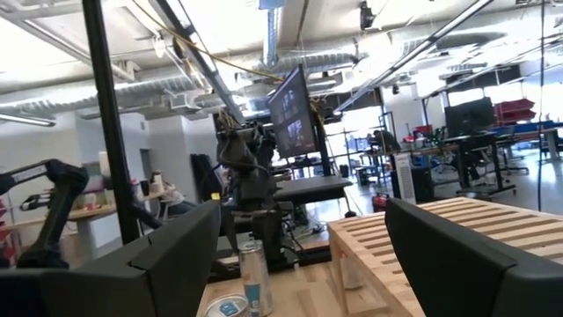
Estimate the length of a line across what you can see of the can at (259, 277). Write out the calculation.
Physical size ≈ 4.9 cm
Opposite edges: (243, 281), (268, 276)
Apparent size = √((268 − 243)² + (281 − 276)²) = 25 px
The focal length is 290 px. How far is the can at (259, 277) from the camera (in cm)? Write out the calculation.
Depth = focal length × physical size ÷ apparent size = 290 × 4.9 ÷ 25 = 56.8 cm
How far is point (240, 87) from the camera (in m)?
5.396
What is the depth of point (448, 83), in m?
5.298
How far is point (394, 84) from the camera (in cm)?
545.6
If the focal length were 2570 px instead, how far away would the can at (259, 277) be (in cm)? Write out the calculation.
Depth = focal length × physical size ÷ apparent size = 2570 × 4.9 ÷ 25 = 503.7 cm
